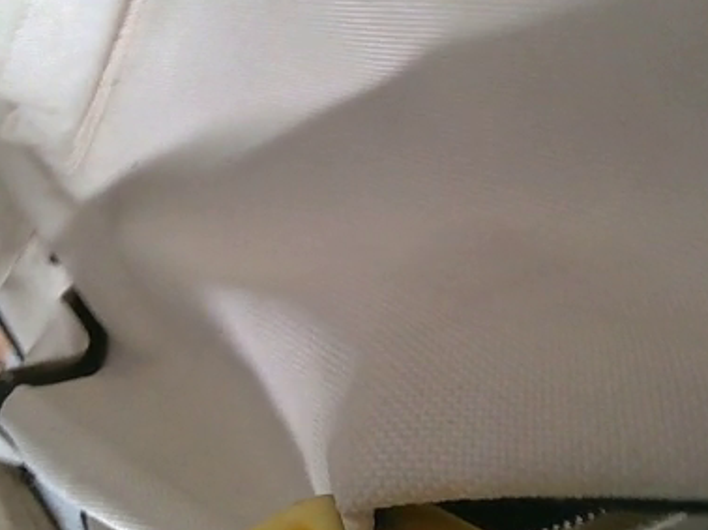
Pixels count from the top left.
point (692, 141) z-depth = 4.6 in
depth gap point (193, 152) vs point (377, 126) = 1.7 in
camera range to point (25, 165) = 9.9 in
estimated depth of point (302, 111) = 6.5 in
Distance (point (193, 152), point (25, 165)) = 3.6 in
